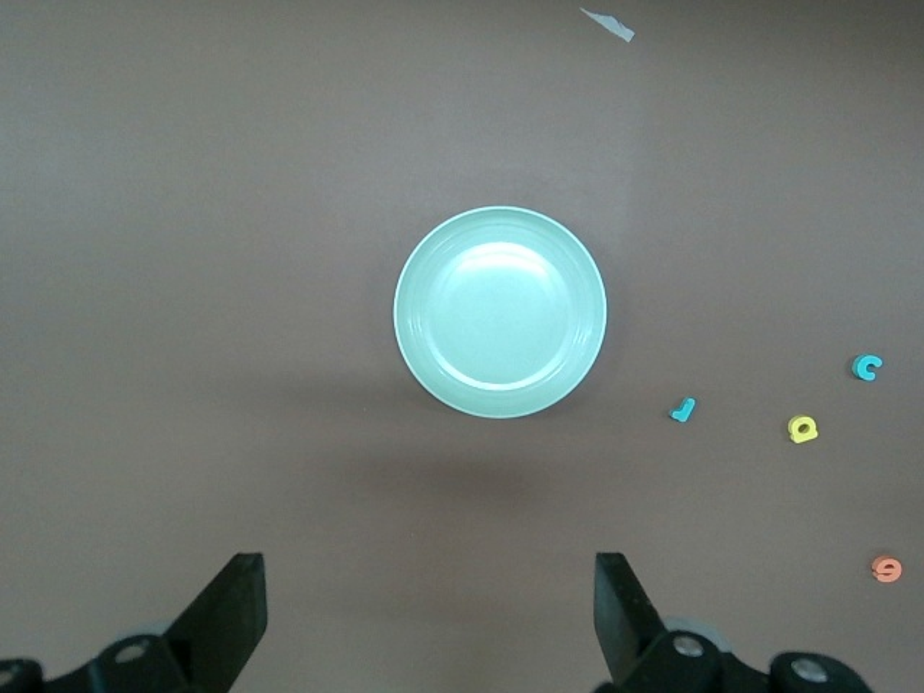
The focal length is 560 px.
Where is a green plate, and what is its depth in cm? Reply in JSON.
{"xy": [498, 296], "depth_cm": 53.7}
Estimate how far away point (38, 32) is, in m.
0.513
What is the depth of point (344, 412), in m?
0.556
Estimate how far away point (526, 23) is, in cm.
51.1
